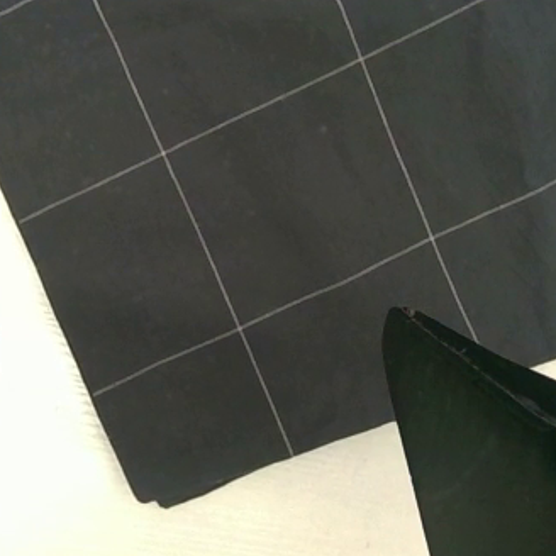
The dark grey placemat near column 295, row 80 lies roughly 17.8 cm from the fingertips.
